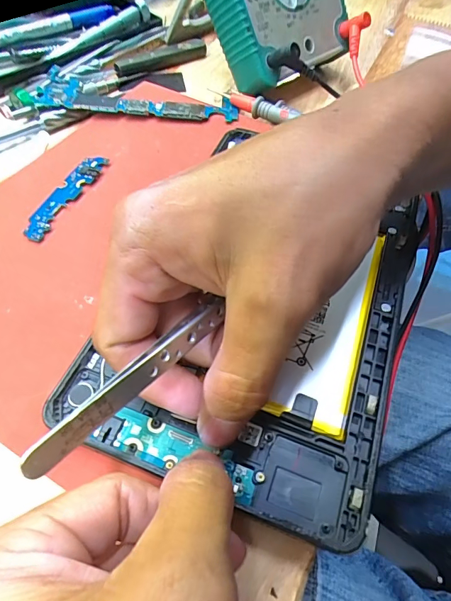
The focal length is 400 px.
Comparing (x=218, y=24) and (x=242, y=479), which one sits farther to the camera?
(x=218, y=24)

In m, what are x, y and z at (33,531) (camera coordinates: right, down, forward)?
(-0.048, 0.057, 0.098)

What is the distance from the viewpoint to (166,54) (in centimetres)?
31.5

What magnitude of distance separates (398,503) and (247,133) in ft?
0.926

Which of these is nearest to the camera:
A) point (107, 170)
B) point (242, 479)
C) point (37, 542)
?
point (37, 542)

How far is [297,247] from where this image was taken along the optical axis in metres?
0.115

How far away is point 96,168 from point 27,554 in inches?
8.16

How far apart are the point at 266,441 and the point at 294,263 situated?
7.4cm

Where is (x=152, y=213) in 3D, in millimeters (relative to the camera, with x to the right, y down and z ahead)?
(-22, -26, 119)

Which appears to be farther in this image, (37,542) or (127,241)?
(127,241)

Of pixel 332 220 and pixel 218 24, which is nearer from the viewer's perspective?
pixel 332 220

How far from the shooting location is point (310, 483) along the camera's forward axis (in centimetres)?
14.5

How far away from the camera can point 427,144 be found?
0.447 feet

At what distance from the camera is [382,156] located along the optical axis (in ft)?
0.409

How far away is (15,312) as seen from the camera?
7.21 inches

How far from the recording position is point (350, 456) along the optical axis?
0.488 ft

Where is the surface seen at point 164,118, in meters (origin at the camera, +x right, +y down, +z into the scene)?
(-0.042, -0.125, 0.271)

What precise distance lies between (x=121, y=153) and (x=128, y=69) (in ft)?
0.347

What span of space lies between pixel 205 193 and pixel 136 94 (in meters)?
0.231

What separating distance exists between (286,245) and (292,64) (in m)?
0.210

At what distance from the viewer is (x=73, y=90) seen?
11.14 inches

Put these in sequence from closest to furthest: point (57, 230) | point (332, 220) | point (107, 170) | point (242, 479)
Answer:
point (332, 220) → point (242, 479) → point (57, 230) → point (107, 170)

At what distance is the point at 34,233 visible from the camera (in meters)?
0.209
